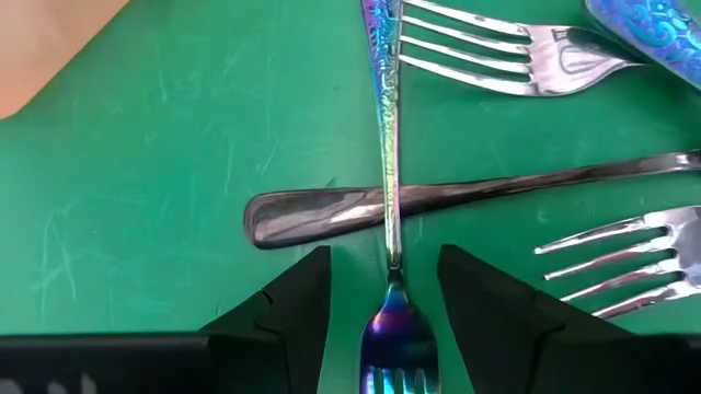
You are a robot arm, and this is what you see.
From the viewpoint of this photo, the blue fork at column 386, row 164 is 4.3 in away.
From the viewpoint of this photo, the spot at column 543, row 147 is 4.0 in away.
From the viewpoint of this photo, the spot at column 433, row 37 is 4.4 in away.
From the viewpoint of this photo, the spot at column 217, row 218 is 4.6 in away.
From the viewpoint of this photo, the spot at column 536, row 244 is 4.0 in away.
From the viewpoint of this photo, the spot at column 598, row 231 is 3.8 in away.
The straight-line distance between the blue fork at column 386, row 164 and the spot at column 472, row 185 is 1.0 in.
